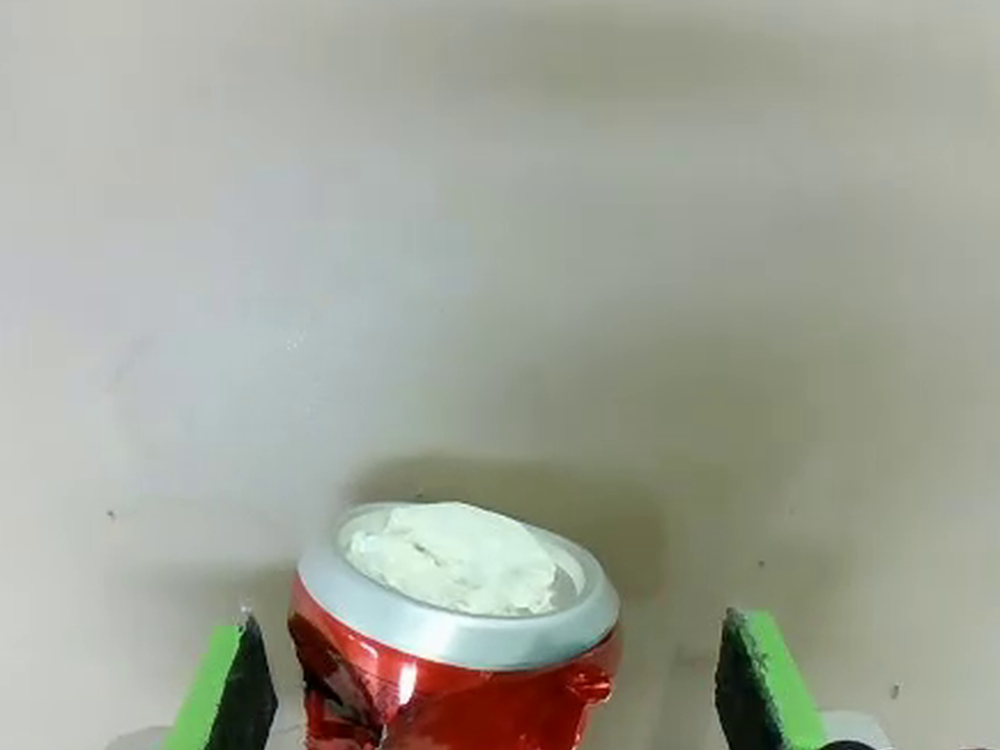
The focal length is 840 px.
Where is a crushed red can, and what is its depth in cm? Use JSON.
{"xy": [449, 716], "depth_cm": 12.2}
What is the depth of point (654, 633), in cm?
16.6
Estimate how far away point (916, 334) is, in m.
0.15
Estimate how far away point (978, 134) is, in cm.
14.1
